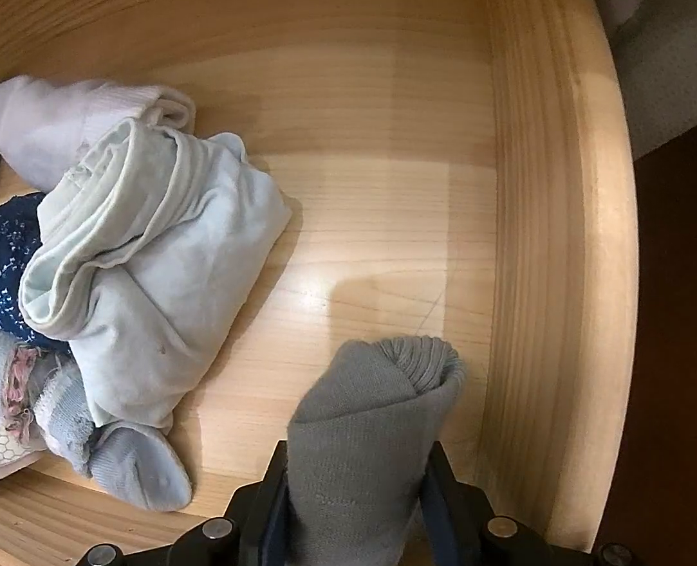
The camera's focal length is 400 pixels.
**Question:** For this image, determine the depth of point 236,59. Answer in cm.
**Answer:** Looks like 15.1 cm.

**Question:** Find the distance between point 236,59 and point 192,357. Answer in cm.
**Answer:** Close to 12.7 cm.

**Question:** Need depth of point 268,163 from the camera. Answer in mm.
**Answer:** It's about 147 mm away.

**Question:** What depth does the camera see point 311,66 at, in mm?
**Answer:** I'd say 147 mm.

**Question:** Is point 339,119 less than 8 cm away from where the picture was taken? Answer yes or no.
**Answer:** No.

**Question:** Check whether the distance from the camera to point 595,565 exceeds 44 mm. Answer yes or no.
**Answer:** Yes.

